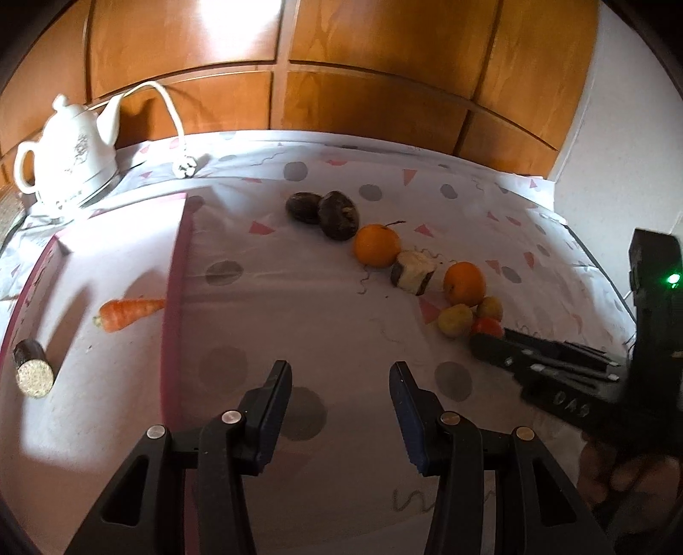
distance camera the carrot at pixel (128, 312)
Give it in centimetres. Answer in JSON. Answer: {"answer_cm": 13.3}
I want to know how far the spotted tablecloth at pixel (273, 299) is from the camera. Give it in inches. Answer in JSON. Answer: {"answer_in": 7.1}
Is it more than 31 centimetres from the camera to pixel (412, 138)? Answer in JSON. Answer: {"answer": true}
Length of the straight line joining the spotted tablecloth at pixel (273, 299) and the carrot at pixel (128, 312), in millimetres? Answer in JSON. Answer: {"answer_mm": 106}
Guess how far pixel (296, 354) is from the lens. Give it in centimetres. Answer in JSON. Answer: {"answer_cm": 15.5}
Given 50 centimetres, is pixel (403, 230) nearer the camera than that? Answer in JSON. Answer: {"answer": true}
